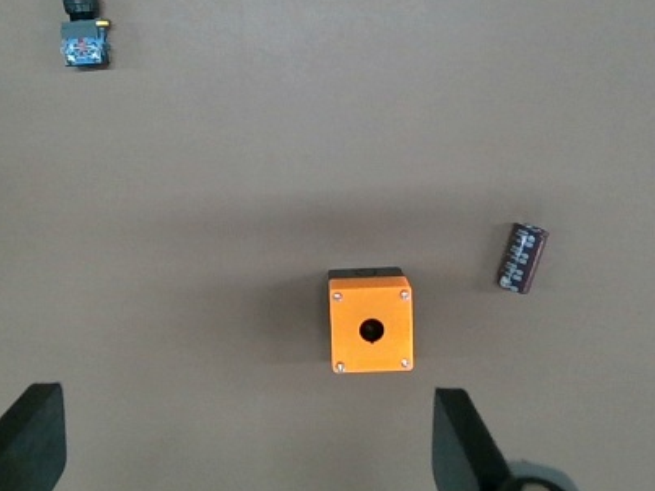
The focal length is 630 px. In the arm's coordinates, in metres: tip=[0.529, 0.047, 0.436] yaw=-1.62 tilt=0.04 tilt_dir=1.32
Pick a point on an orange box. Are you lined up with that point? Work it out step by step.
Orange box: at (369, 301)
Spot straight below the gripper: (298, 187)
Error right in the picture ≈ 0.064 m
Error up in the picture ≈ -0.096 m
Picture right, in the arm's axes = (cos(yaw), sin(yaw)) = (cos(-1.62), sin(-1.62)) = (-0.049, -0.999)
Picture up, in the arm's axes = (-sin(yaw), cos(yaw)) = (0.999, -0.049)
Move = error right × picture right + error up × picture up = 0.064 × (-0.049, -0.999) + (-0.096) × (0.999, -0.049) = (-0.099, -0.059) m
Target = tip + move = (0.529, 0.047) + (-0.099, -0.059) = (0.430, -0.012) m
Distance to move = √((-0.099)² + (-0.059)²) = 0.115 m
Lined up (within 0.02 m)? 0.115 ≥ 0.02, so no
